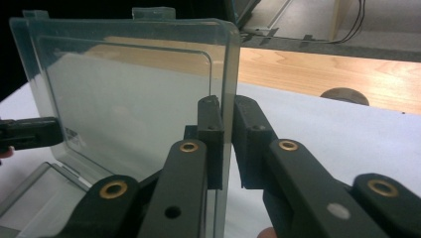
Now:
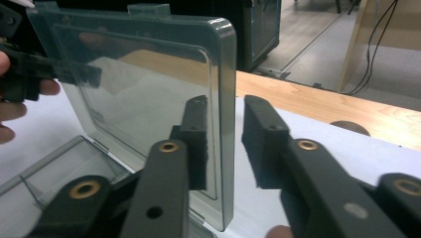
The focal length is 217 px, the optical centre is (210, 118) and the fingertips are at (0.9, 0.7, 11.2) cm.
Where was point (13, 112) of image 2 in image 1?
out of view
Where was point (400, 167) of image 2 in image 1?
[404, 139]
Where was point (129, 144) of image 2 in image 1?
[104, 165]
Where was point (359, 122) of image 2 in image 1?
[355, 87]
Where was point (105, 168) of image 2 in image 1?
[79, 195]
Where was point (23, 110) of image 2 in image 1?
out of view
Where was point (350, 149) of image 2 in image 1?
[346, 125]
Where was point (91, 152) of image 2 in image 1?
[59, 181]
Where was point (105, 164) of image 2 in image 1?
[79, 190]
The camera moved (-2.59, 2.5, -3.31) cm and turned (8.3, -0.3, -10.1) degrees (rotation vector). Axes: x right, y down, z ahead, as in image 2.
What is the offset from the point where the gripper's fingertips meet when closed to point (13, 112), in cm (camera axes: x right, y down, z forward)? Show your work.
Match in image 1: out of view, so can't triangulate
Depth: about 22.0 cm
Right of the camera: about -20.2 cm
Down from the camera: about -0.6 cm
Offset = (right, down, depth) - fingertips = (-20.2, -0.6, 22.0) - (0.9, 0.7, 11.2) = (-21.1, -1.3, 10.8) cm
Is that point where the fingertips would close? no
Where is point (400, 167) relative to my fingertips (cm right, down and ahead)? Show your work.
Match in image 1: (404, 139)
Lens distortion: small
With the camera's turn undone = (404, 139) rotated by (-8.3, 0.3, 10.1) degrees = (403, 207)
Parallax in y = 207 - 167 = 40 px
Pixels from centre = 207 - 118 = 89 px
Depth = (focal length * move down - pixels from centre * move ahead) / parallax = (217 * 2.5 - 89 * (-3.31)) / 40 = (542.5 - (-294.59)) / 40 = 837.09 / 40 = 20.9 cm
Right of the camera: about 18.6 cm
Down from the camera: about 4.7 cm
Offset = (right, down, depth) - fingertips = (18.6, 4.7, 20.9) - (0.9, 0.7, 11.2) = (17.7, 4.0, 9.7) cm
Is that point where the fingertips would close? no
